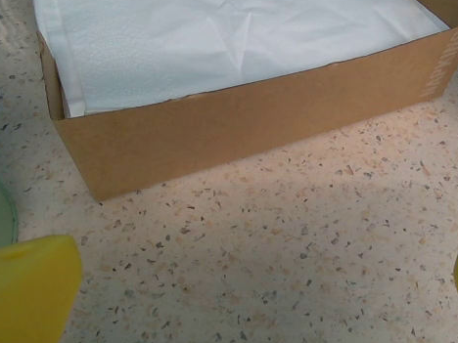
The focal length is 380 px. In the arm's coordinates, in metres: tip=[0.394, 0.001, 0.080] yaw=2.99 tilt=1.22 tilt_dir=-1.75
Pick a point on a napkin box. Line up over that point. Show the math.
Napkin box: at (243, 108)
Where the gripper would land: (252, 330)
Gap right in the image ≈ -0.009 m
Gap up in the image ≈ 0.077 m
Image right, in the arm's axes = (cos(yaw), sin(yaw)) = (cos(2.99), sin(2.99)) = (-0.989, 0.151)
Image up, in the arm's axes = (-sin(yaw), cos(yaw)) = (-0.151, -0.989)
Move = gap right * image right + gap up * image up = -0.009 * (-0.989, 0.151) + 0.077 * (-0.151, -0.989) = (-0.003, -0.078) m
Goal = tip + move = (0.394, 0.001) + (-0.003, -0.078) = (0.391, -0.077) m
Distance to move = sqrt((-0.003)^2 + (-0.078)^2) = 0.078 m
Lined up already (within 0.02 m)? 0.078 >= 0.02, so no
